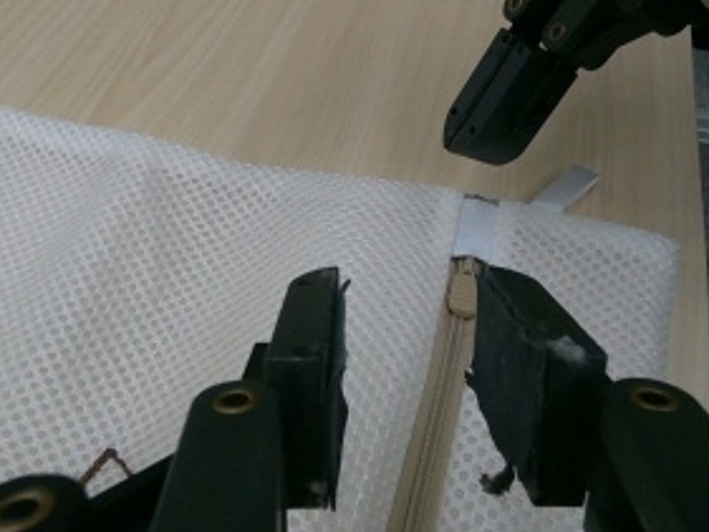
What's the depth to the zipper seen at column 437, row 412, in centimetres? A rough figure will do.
17
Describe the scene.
A white mesh item with a zipper lies on a light wood-grain surface. Two black gripper jaws reach in from the bottom of the view, on either side of the zipper's line. Another black gripper comes in from the top right.
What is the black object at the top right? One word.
Gripper
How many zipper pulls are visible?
Just one
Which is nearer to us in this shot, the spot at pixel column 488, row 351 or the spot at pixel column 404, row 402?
spot at pixel column 488, row 351
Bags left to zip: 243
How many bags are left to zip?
There are 243 bags left to zip.
